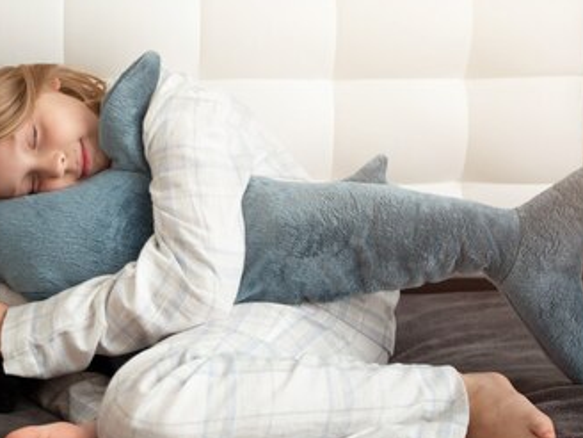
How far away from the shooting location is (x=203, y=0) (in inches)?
63.0

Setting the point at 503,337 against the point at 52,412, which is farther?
the point at 503,337

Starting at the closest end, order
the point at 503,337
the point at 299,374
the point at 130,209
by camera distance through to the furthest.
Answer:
the point at 299,374 → the point at 130,209 → the point at 503,337

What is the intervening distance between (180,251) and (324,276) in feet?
0.70

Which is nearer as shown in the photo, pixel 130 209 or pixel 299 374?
pixel 299 374

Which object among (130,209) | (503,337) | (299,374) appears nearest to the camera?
(299,374)

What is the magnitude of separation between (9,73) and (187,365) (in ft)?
1.80

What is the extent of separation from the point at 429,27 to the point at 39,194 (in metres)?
0.78

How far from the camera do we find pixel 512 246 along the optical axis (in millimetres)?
1205

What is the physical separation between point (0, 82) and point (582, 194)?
0.80m

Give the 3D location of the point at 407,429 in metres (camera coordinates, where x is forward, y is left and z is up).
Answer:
(1.05, -0.13, -0.24)

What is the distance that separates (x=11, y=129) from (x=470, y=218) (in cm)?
62

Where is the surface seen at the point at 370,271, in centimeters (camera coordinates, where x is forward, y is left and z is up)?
(123, -10, -7)

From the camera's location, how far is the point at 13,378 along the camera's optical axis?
1.14 meters

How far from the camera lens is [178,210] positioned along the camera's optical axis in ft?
3.74

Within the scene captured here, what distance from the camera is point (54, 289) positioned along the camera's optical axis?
3.89ft

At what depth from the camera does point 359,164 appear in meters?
1.68

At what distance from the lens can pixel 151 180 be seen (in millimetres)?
1229

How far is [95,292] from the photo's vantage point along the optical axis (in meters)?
1.14

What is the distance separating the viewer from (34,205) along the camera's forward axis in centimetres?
121

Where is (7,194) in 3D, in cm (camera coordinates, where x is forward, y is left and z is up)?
(125, 40, 3)

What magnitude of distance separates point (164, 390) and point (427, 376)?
332 mm
